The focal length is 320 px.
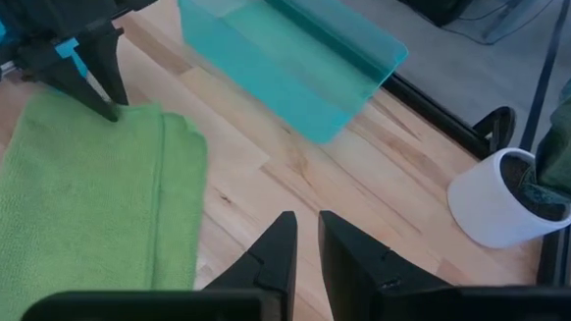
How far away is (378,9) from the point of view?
7.902 ft

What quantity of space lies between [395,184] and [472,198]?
8.5cm

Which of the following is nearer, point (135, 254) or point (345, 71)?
point (135, 254)

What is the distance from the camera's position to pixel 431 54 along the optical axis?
226.9cm

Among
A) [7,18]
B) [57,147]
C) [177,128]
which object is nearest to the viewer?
[7,18]

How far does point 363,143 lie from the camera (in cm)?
41.5

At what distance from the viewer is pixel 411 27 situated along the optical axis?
2399mm

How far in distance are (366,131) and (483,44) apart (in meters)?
2.77

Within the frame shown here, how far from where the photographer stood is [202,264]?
0.905ft

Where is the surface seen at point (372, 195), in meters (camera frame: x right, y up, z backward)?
(0.101, -0.042, -0.375)

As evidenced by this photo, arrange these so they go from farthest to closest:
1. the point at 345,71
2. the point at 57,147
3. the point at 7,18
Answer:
1. the point at 345,71
2. the point at 57,147
3. the point at 7,18

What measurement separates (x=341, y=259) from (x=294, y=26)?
489mm

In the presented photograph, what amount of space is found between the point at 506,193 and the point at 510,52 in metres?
3.00

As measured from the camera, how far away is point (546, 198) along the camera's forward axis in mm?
326

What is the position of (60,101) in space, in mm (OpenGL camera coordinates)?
(-229, 60, -314)

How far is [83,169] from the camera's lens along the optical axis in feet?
0.94

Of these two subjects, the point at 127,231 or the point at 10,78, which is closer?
the point at 127,231

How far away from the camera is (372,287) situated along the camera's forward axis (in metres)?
0.06

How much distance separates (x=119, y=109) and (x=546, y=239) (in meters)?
0.54

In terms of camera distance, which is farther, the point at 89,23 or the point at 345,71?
the point at 345,71

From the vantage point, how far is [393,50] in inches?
17.99

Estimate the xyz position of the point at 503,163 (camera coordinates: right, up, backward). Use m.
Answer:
(0.251, -0.004, -0.371)

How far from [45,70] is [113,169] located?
0.10 meters
